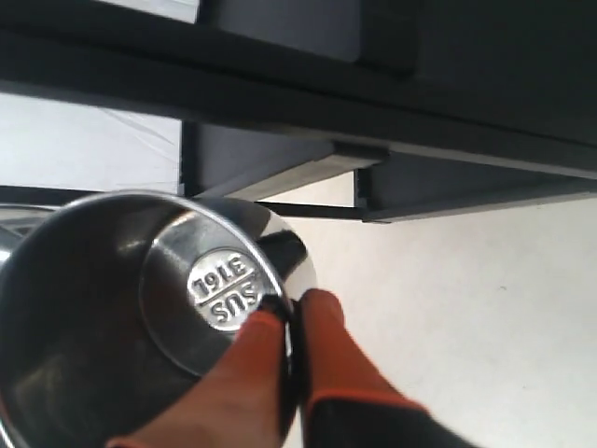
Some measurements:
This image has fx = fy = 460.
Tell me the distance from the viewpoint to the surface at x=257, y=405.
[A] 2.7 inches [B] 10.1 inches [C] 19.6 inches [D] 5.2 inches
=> [A]
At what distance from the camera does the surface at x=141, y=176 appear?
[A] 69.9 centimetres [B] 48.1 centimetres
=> [A]
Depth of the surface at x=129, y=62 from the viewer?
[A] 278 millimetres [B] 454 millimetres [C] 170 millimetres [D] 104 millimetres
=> [D]
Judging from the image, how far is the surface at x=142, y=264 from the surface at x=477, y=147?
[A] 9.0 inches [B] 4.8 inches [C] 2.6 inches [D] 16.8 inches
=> [B]
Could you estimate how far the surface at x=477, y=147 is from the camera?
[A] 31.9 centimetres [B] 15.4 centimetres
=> [B]
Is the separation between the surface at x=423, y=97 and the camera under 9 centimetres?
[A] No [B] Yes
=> [A]
